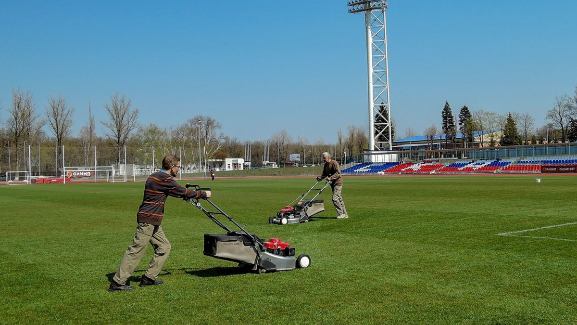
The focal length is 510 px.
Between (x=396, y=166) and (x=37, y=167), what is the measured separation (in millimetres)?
48453

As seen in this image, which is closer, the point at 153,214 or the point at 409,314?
the point at 409,314

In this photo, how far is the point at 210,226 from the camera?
1455 cm

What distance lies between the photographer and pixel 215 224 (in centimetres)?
1507

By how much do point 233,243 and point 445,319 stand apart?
11.0 ft

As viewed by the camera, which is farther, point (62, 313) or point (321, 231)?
point (321, 231)

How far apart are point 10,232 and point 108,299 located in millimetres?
9293

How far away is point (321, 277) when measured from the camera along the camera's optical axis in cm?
764

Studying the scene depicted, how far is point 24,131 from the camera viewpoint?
7575 cm

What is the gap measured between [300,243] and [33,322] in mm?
5962

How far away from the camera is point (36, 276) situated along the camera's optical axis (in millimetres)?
8266

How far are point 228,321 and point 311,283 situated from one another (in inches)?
74.6

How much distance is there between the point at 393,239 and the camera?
435 inches

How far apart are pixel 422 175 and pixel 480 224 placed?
53.1 meters

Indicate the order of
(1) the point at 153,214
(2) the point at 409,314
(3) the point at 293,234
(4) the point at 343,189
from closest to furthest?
(2) the point at 409,314
(1) the point at 153,214
(3) the point at 293,234
(4) the point at 343,189

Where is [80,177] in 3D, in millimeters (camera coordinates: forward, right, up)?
(62531, -25266, -1869)

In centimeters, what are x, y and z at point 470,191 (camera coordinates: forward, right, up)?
(2622, 930, -149)

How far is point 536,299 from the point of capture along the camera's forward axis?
6078 mm

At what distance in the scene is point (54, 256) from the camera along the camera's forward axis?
1013 cm

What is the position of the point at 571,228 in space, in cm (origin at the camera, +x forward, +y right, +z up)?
(1176, 648, -150)

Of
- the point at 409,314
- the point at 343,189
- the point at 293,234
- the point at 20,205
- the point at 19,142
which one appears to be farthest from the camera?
the point at 19,142

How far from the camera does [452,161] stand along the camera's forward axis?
74.5 metres

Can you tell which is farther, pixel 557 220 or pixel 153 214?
pixel 557 220
